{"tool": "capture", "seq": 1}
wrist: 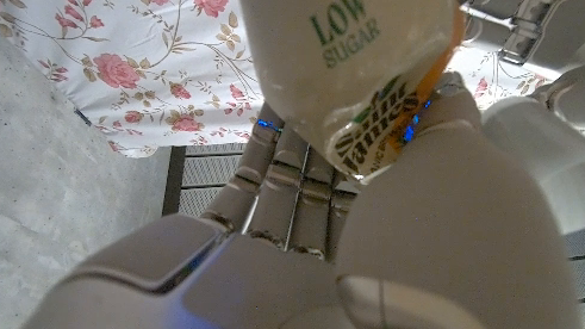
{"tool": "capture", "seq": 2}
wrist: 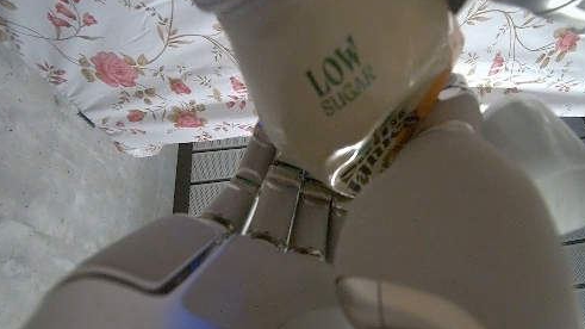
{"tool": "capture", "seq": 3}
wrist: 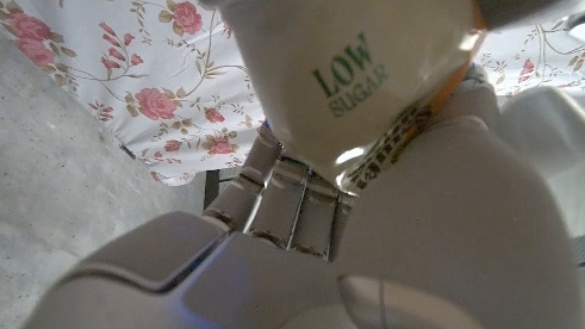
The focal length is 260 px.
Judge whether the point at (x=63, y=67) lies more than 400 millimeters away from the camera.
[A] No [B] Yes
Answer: [B] Yes
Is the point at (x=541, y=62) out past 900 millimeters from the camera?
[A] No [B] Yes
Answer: [A] No
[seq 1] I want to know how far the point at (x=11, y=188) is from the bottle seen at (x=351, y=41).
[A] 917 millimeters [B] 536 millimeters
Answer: [A] 917 millimeters
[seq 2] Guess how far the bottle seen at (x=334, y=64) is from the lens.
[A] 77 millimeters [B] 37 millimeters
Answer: [A] 77 millimeters
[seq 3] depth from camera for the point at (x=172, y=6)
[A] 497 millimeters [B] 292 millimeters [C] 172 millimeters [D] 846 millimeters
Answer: [A] 497 millimeters
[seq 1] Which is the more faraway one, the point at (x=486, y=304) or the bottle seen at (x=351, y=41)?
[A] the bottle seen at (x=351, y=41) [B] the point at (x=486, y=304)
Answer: [A] the bottle seen at (x=351, y=41)
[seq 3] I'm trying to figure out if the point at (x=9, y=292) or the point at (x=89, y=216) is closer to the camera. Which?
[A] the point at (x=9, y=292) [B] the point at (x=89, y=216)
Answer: [A] the point at (x=9, y=292)
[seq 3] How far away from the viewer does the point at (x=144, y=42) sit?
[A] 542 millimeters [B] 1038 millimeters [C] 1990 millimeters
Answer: [A] 542 millimeters
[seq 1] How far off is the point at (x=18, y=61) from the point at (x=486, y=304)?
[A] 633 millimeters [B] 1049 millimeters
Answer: [B] 1049 millimeters
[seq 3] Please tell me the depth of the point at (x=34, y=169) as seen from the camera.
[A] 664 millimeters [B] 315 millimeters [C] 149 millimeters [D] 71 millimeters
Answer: [A] 664 millimeters
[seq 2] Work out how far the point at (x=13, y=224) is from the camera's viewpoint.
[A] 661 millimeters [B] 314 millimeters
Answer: [A] 661 millimeters
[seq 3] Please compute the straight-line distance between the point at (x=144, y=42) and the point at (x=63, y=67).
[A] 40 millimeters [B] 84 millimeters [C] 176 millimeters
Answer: [C] 176 millimeters
